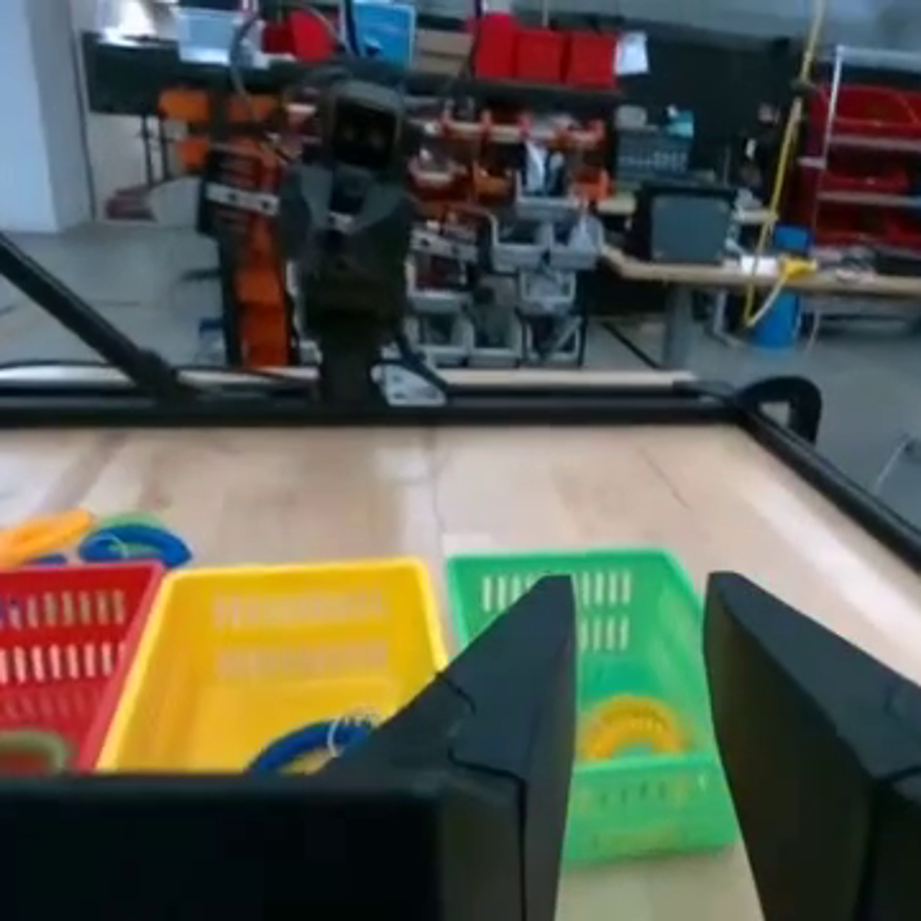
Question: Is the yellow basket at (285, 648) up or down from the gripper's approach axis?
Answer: down

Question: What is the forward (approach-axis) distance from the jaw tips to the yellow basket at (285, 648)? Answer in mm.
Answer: 223 millimetres

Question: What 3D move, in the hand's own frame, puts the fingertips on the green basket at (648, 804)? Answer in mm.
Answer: right: 20 millimetres / down: 148 millimetres / forward: 125 millimetres

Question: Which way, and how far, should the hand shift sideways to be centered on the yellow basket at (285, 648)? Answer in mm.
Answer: left: 133 millimetres

